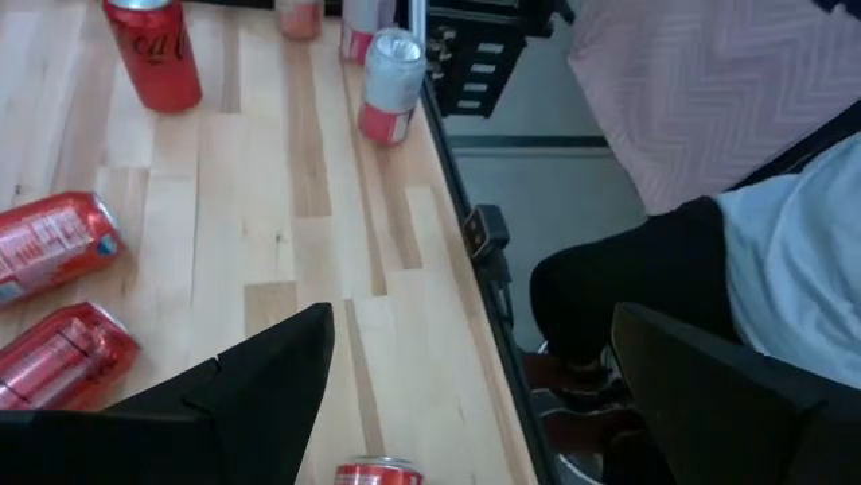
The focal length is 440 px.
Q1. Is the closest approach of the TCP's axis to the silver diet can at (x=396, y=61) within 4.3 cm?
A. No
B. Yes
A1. A.

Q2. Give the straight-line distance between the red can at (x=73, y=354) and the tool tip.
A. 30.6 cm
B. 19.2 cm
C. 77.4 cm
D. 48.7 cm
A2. A.

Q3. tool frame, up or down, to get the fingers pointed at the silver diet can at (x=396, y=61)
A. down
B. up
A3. B.

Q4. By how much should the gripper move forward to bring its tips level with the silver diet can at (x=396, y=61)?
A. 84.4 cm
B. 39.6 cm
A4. B.

